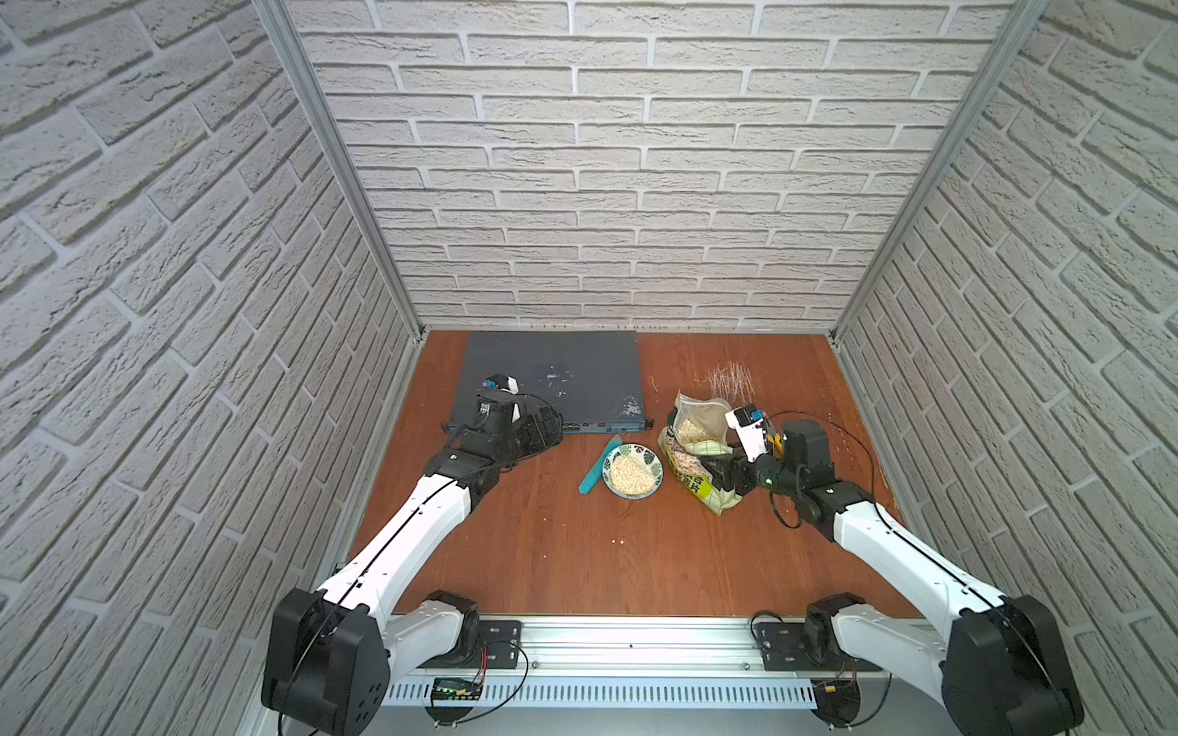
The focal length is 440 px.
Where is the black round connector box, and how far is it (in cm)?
(839, 701), 71.3 cm
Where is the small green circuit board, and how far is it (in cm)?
(443, 688), 73.6 cm
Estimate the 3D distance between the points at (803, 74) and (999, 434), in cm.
71.0
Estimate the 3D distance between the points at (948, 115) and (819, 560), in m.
0.876
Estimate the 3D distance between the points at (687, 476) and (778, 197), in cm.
63.5
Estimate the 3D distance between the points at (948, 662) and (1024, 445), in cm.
46.8
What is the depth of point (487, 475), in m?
0.595
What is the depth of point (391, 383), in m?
1.159
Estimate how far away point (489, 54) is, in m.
0.764
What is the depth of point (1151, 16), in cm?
53.4
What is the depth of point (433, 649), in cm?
59.1
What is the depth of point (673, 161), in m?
0.908
